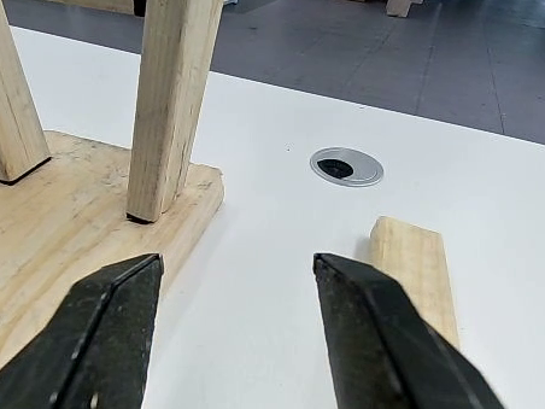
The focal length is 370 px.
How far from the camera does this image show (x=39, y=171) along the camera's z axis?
0.218 metres

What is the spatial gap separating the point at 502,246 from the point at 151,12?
0.242 meters

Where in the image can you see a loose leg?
(411,279)

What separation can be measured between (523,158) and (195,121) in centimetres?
29.9

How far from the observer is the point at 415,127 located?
1.236 feet

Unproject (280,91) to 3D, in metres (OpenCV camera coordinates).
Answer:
(0.008, -0.124, 0.422)

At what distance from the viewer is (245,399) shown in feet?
0.485

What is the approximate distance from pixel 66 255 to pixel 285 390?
0.392 feet

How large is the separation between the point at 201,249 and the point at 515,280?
0.186 metres

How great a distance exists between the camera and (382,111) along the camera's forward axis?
0.401 metres

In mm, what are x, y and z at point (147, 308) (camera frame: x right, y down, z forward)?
(-31, 26, 86)

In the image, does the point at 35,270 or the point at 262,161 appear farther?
the point at 262,161

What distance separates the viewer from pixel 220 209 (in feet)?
0.816

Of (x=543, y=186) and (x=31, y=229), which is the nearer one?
(x=31, y=229)

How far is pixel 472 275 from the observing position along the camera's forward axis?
224 millimetres

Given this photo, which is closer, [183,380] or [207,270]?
[183,380]

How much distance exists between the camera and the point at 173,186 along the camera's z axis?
19.5 centimetres

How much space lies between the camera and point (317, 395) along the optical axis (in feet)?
0.503
